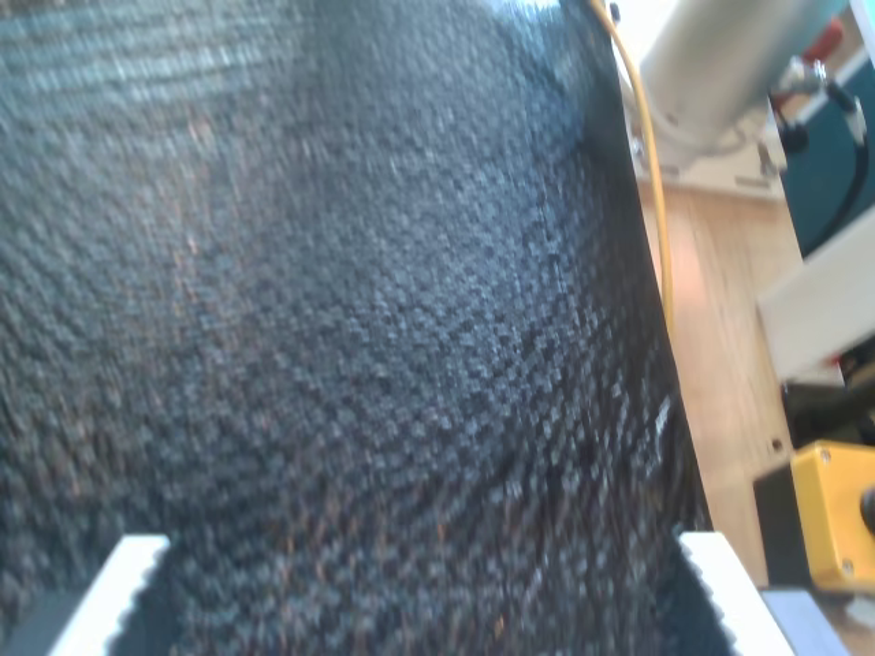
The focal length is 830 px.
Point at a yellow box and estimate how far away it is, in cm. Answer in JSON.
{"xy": [827, 526], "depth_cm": 43.3}
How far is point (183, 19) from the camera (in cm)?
42.3
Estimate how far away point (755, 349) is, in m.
0.54
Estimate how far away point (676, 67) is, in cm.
57.7
